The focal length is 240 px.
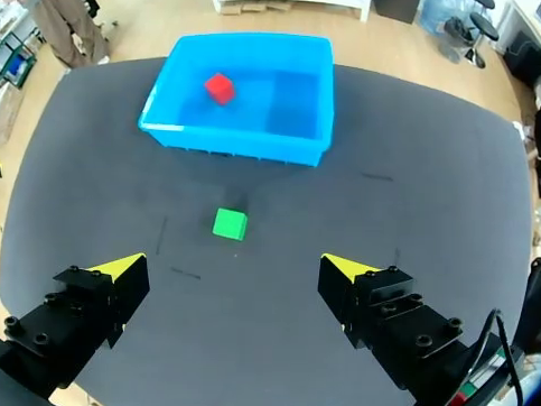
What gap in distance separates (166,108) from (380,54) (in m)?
1.44

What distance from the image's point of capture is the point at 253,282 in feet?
0.89

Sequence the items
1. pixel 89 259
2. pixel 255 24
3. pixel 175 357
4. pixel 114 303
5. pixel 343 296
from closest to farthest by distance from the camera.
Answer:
pixel 114 303
pixel 343 296
pixel 175 357
pixel 89 259
pixel 255 24

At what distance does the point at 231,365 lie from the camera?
0.25 meters

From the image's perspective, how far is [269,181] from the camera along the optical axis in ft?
0.97

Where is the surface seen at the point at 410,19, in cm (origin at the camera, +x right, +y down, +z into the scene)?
(113.1, -130.6, 114.8)

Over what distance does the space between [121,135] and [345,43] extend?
1425mm

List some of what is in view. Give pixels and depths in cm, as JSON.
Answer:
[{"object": "blue plastic box", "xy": [232, 146], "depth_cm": 27.1}, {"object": "red cube", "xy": [220, 88], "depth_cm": 29.2}, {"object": "green cube", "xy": [230, 223], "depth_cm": 25.9}]

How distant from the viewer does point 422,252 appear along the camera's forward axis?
0.26 meters

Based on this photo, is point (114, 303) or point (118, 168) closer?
point (114, 303)

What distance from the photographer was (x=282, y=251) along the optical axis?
27.7 cm

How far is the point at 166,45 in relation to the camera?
1.28 metres

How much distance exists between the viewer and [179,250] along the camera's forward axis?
0.28m

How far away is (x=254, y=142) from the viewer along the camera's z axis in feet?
0.83

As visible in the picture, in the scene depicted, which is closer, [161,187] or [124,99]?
[161,187]

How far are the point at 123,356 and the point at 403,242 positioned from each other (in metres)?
0.42

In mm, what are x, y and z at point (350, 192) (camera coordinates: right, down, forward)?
(100, -11, 286)

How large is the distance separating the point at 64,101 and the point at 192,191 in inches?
17.05
